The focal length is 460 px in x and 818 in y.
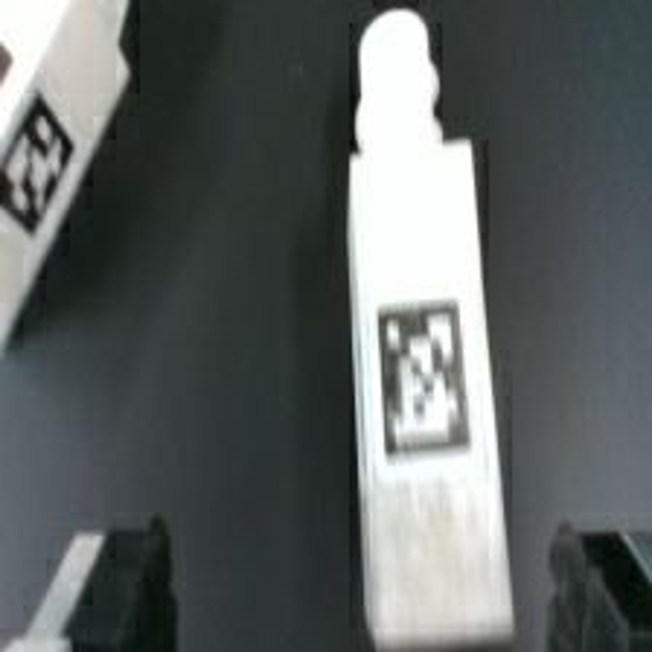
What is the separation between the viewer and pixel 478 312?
0.109 m

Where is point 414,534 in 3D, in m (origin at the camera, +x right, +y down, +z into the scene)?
(0.019, 0.027, 0.103)

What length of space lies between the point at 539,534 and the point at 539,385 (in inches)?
0.95

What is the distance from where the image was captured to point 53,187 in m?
0.137

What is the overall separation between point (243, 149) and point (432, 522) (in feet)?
0.288

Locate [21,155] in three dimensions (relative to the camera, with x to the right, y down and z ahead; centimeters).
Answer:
(-8.3, -2.5, 12.3)

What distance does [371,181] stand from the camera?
0.375 ft

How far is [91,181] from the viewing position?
0.478ft

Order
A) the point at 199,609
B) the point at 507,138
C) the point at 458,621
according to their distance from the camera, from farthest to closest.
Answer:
1. the point at 507,138
2. the point at 199,609
3. the point at 458,621

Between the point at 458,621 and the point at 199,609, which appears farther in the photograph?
the point at 199,609

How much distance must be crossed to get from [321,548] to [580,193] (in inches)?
4.00

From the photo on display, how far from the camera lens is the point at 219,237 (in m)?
0.144

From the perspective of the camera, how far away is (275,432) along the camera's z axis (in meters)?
0.135

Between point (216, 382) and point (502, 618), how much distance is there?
8.4cm

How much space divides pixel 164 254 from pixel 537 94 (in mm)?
123

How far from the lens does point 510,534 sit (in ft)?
0.431

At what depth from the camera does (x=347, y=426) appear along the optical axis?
13.5 centimetres

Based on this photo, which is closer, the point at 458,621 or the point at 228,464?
the point at 458,621

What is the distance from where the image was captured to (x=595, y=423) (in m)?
0.136

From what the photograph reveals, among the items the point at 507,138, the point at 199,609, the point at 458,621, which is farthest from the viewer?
the point at 507,138

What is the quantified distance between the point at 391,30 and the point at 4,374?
0.127 metres

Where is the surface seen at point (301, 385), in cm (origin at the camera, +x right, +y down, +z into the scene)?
(-0.9, 1.1, 13.7)
